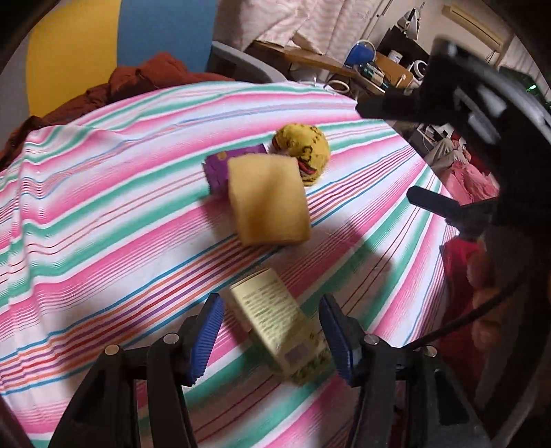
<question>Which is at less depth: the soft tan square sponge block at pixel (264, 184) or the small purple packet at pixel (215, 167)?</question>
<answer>The soft tan square sponge block</answer>
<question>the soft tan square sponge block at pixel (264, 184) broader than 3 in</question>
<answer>Nope</answer>
